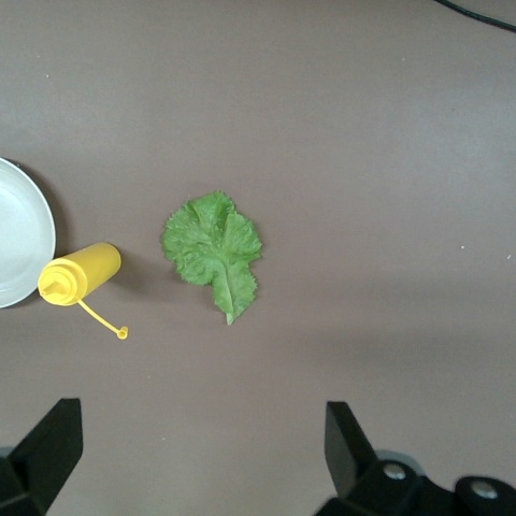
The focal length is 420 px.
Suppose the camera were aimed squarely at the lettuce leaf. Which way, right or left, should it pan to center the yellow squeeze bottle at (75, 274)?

left

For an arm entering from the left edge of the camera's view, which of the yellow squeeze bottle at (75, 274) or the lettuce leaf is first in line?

the yellow squeeze bottle

